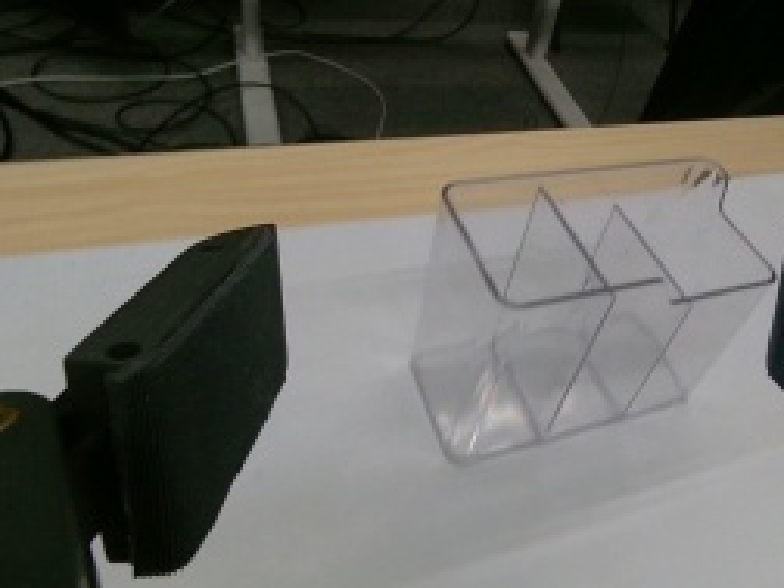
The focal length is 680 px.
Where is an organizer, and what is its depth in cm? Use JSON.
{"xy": [574, 309], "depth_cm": 22.6}
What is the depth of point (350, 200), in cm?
40.6
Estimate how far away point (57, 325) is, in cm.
28.6
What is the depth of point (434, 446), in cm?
28.1
